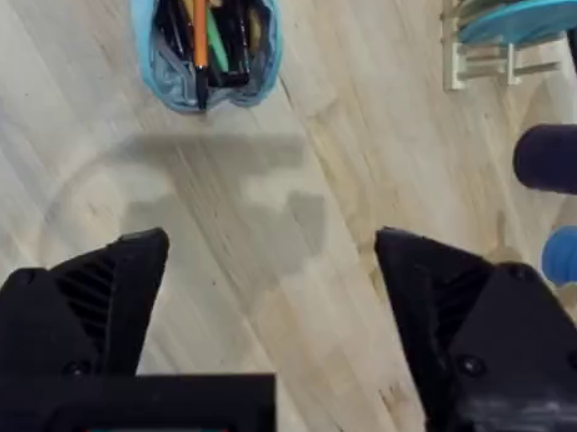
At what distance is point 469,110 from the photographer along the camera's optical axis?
493mm

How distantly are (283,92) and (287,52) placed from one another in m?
0.037

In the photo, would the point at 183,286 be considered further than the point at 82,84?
Yes

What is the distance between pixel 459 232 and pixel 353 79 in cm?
21.1

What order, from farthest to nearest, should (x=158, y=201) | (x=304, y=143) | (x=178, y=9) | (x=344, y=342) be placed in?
(x=344, y=342), (x=304, y=143), (x=158, y=201), (x=178, y=9)

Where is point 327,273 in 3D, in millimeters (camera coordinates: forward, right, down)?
(484, 40, 60)

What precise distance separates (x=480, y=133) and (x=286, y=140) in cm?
21.9

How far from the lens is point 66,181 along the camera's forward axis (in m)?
0.395

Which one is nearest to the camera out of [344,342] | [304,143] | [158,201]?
[158,201]

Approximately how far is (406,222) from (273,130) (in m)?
0.179

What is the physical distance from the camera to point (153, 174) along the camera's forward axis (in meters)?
0.415

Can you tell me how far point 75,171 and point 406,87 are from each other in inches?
12.99

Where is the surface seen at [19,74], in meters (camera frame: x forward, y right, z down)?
(0.368, -0.224, -0.119)

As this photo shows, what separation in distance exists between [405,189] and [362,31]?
0.167 metres

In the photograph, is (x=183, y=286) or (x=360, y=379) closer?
(x=183, y=286)

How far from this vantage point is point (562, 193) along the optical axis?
0.506m

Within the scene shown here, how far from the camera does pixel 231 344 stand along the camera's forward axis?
18.49 inches

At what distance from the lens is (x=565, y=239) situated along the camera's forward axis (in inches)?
21.58

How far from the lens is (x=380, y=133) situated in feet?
1.541

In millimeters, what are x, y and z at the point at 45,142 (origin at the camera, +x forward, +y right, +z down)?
(384, -210, -64)

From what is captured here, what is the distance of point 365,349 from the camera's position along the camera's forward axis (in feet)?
1.693

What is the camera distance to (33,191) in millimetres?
389

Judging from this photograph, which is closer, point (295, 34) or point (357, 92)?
point (295, 34)
